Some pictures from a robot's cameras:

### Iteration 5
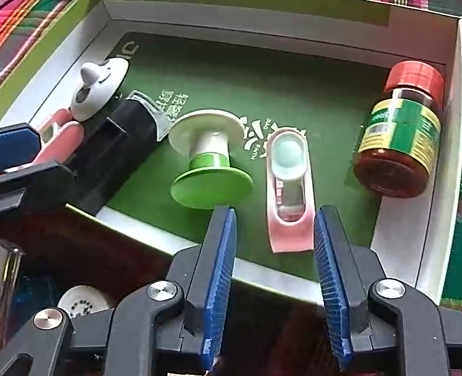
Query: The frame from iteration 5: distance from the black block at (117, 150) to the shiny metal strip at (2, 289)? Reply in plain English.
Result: 88 millimeters or so.
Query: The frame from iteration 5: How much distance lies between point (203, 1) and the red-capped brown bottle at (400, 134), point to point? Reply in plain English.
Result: Approximately 145 millimeters.

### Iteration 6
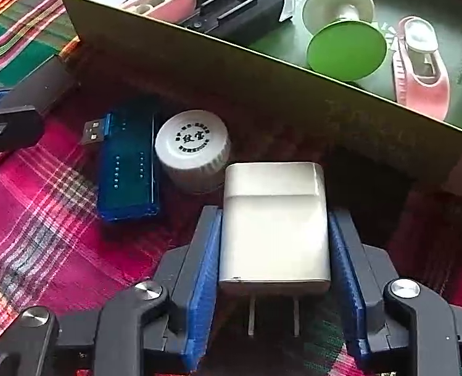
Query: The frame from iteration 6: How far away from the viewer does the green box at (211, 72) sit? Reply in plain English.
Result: Around 149 millimeters.
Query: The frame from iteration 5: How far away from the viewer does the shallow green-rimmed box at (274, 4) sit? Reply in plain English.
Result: Close to 191 millimeters.
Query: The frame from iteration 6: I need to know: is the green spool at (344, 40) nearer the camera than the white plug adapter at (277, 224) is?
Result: No
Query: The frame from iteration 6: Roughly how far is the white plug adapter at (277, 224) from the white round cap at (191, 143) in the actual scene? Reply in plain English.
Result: Close to 43 millimeters.
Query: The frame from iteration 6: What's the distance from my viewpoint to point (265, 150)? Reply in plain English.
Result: Its depth is about 148 millimeters.
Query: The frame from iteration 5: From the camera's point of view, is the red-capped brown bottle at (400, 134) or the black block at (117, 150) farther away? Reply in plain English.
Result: The black block.
